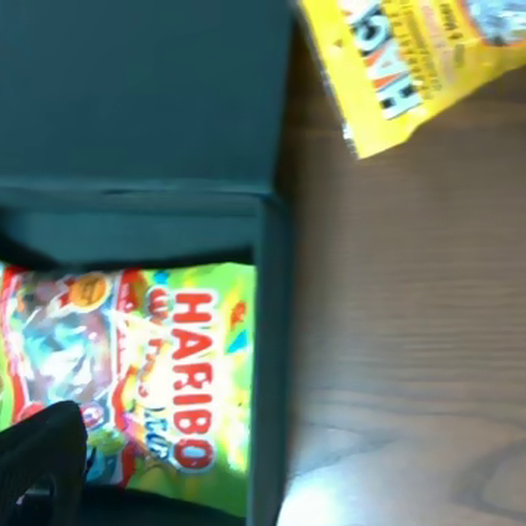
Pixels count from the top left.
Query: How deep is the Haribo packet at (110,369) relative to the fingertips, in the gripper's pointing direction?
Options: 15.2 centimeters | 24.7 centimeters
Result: 15.2 centimeters
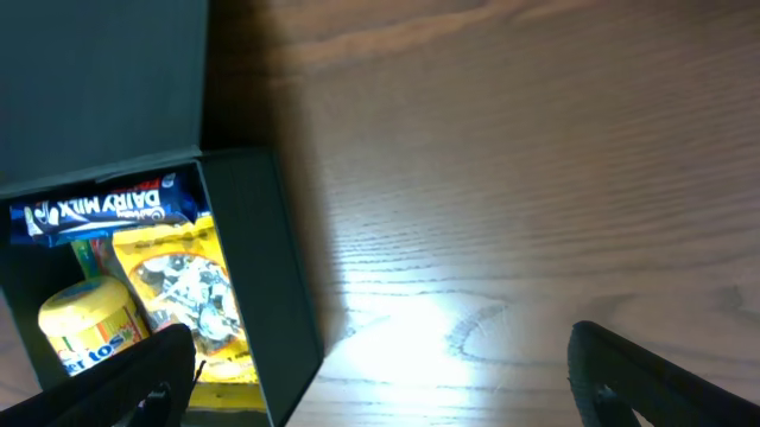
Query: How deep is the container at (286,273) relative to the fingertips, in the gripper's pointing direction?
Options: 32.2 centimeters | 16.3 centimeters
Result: 16.3 centimeters
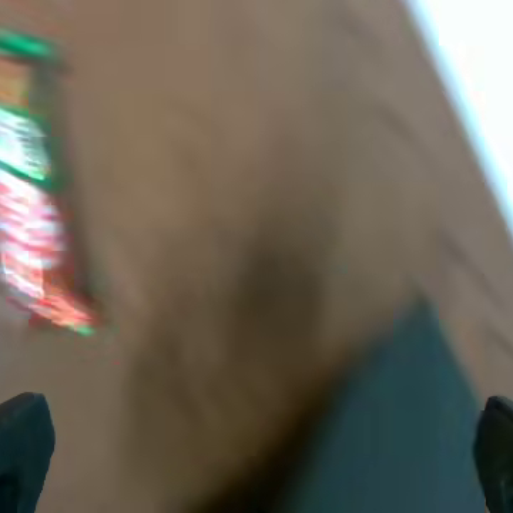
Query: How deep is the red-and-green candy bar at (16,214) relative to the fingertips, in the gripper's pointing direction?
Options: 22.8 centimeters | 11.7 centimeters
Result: 11.7 centimeters
